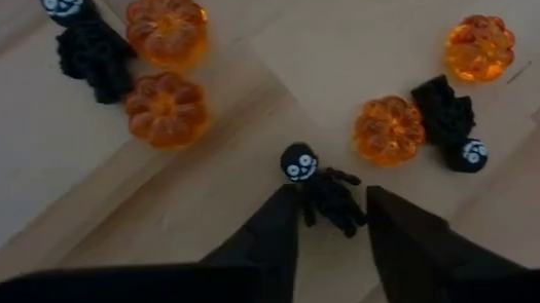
The orange Halloween decoration at pixel [479, 55] has a width of 0.023 m.
For the orange pumpkin at pixel [164, 103], the width is 0.022 m.
